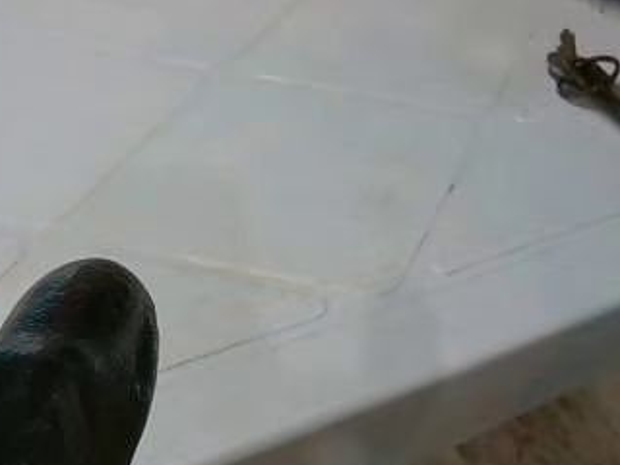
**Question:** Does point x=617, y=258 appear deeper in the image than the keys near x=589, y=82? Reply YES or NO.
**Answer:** NO

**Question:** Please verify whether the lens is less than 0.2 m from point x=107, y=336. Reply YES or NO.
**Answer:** YES

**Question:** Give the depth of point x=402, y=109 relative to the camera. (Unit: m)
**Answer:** Its depth is about 0.314 m.

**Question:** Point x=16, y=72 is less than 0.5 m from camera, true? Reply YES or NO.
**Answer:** YES

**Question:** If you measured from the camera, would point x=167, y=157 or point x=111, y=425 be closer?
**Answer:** Looks like point x=111, y=425.

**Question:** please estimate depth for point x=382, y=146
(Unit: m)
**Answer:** Somewhere near 0.294 m.

